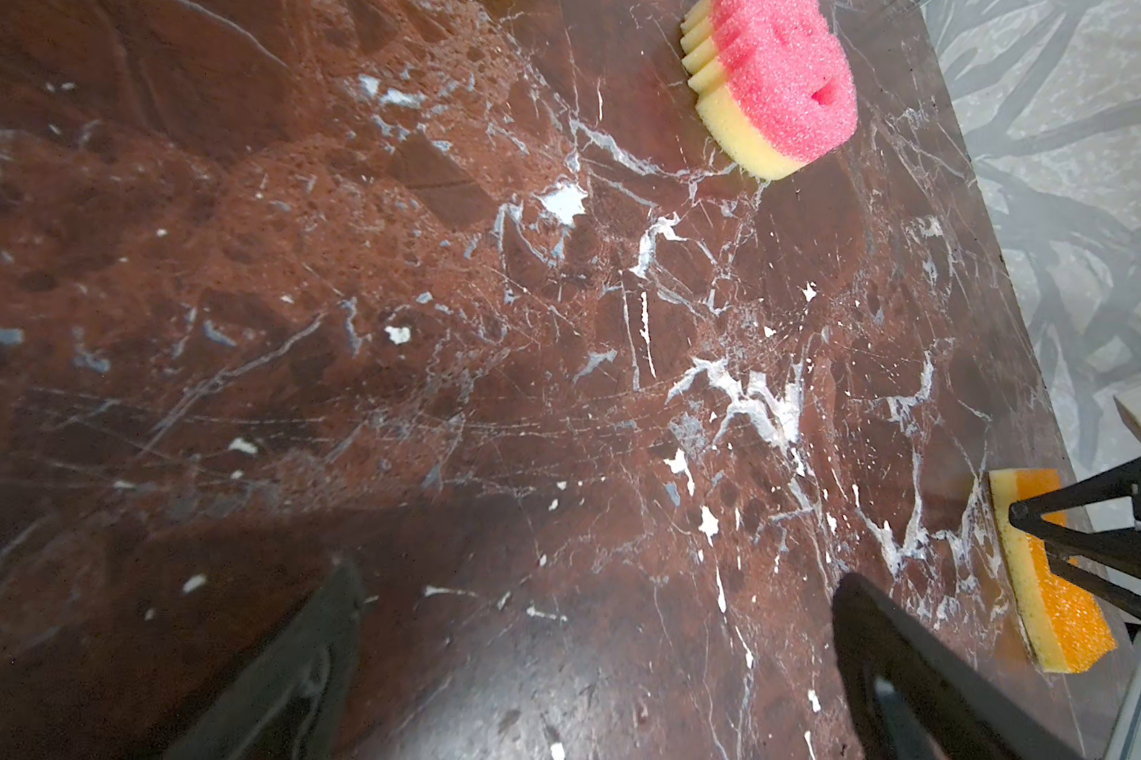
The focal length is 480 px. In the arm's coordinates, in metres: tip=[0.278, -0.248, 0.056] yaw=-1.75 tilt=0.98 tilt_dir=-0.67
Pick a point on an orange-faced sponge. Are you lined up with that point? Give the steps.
Orange-faced sponge: at (1060, 611)
Where the gripper would land if it went straight down: (486, 583)
Error right in the image ≈ 0.396 m
Error up in the image ≈ -0.040 m
Image right, in the arm's axes = (cos(yaw), sin(yaw)) = (cos(-1.75), sin(-1.75)) = (-0.178, -0.984)
Image up, in the arm's axes = (-sin(yaw), cos(yaw)) = (0.984, -0.178)
Move = error right * image right + error up * image up = 0.396 * (-0.178, -0.984) + (-0.040) * (0.984, -0.178) = (-0.110, -0.383) m
Target = tip + move = (0.278, -0.248) + (-0.110, -0.383) = (0.168, -0.631) m
Length of the move = sqrt((-0.110)^2 + (-0.383)^2) = 0.398 m
Lined up (within 0.02 m)? 0.398 >= 0.02, so no
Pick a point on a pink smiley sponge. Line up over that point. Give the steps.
Pink smiley sponge: at (772, 83)
Where the gripper would land if it went straight down: (486, 583)
Error right in the image ≈ 0.106 m
Error up in the image ≈ 0.189 m
Image right, in the arm's axes = (cos(yaw), sin(yaw)) = (cos(-1.75), sin(-1.75)) = (-0.178, -0.984)
Image up, in the arm's axes = (-sin(yaw), cos(yaw)) = (0.984, -0.178)
Move = error right * image right + error up * image up = 0.106 * (-0.178, -0.984) + 0.189 * (0.984, -0.178) = (0.167, -0.138) m
Target = tip + move = (0.278, -0.248) + (0.167, -0.138) = (0.445, -0.386) m
Length of the move = sqrt(0.167^2 + (-0.138)^2) = 0.217 m
Lined up before the move (within 0.02 m)? 0.217 >= 0.02, so no
